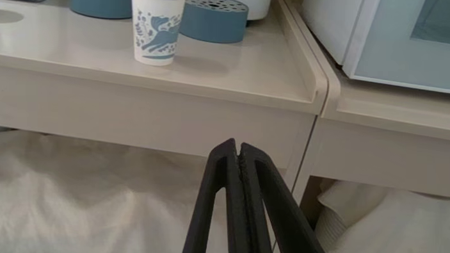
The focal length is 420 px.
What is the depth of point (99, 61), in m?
0.53
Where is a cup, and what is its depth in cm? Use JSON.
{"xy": [158, 19], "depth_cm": 50.9}
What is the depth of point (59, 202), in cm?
76.9
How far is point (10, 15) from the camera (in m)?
0.65
